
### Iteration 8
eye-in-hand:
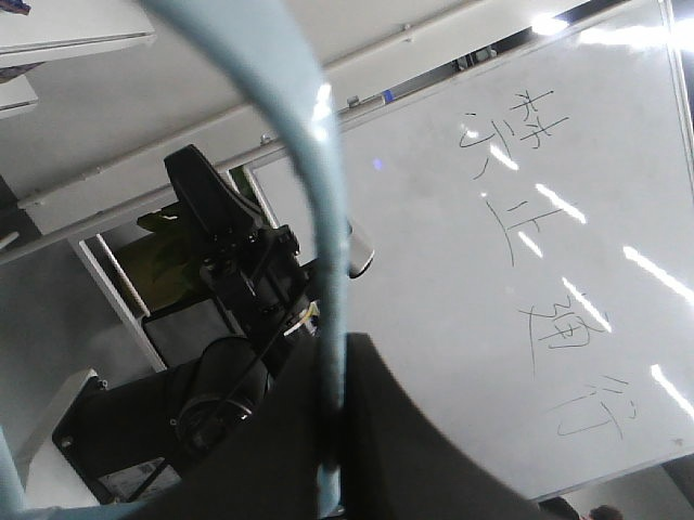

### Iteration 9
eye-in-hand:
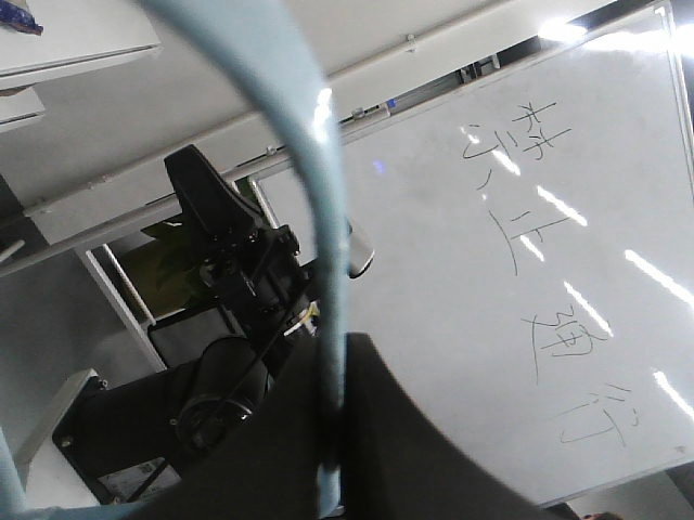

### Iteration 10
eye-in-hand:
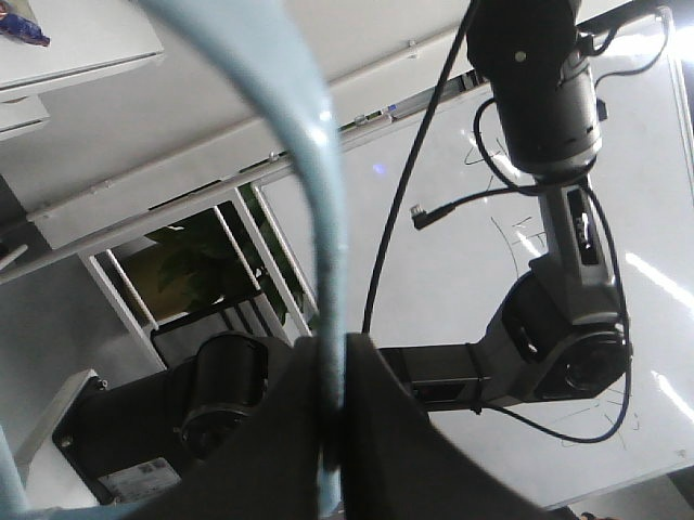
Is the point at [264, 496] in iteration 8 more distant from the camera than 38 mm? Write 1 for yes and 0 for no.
1

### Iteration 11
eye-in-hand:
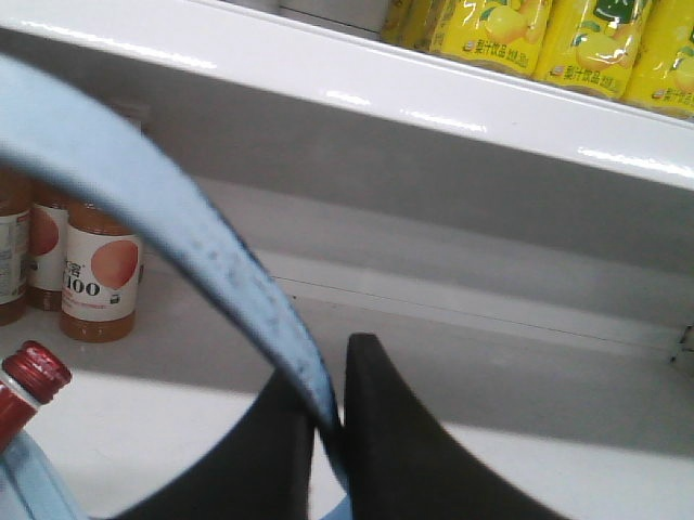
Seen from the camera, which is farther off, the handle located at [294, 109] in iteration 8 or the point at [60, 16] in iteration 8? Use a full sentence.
Given the handle located at [294, 109] in iteration 8 and the point at [60, 16] in iteration 8, the farther one from the lens is the point at [60, 16] in iteration 8.
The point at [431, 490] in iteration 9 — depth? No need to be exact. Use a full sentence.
The point at [431, 490] in iteration 9 lies at roughly 65 mm from the camera.
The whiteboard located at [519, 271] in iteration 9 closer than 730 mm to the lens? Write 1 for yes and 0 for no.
0
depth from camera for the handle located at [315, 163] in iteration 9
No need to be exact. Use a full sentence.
As far as I can tell, the handle located at [315, 163] in iteration 9 is 83 mm from the camera.
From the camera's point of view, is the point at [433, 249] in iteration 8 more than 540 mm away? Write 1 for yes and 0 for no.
1
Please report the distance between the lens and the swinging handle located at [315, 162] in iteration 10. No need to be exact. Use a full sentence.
The swinging handle located at [315, 162] in iteration 10 has a depth from the camera of 85 mm.
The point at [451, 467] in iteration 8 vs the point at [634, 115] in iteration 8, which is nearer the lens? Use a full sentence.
Of the point at [451, 467] in iteration 8 and the point at [634, 115] in iteration 8, the camera is closer to the point at [451, 467] in iteration 8.
